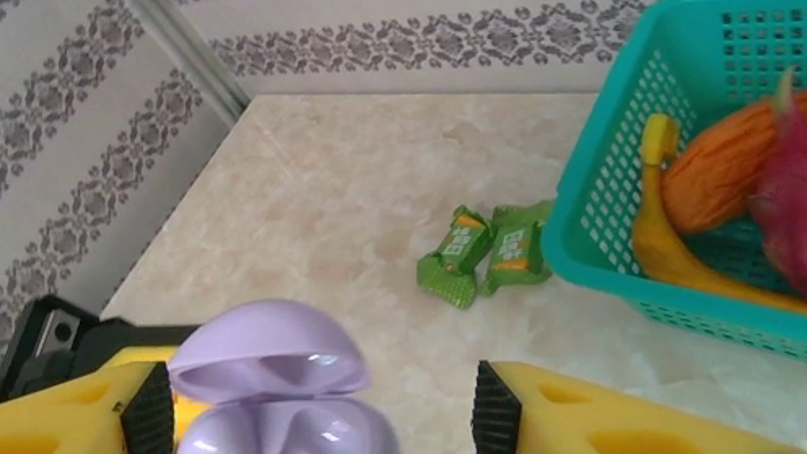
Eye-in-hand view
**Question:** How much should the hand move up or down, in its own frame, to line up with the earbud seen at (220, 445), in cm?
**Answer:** 4.1cm down

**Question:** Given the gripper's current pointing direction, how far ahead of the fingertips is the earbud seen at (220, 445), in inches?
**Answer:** approximately 1.0in

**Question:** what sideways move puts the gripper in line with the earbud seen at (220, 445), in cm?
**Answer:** 2.2cm left

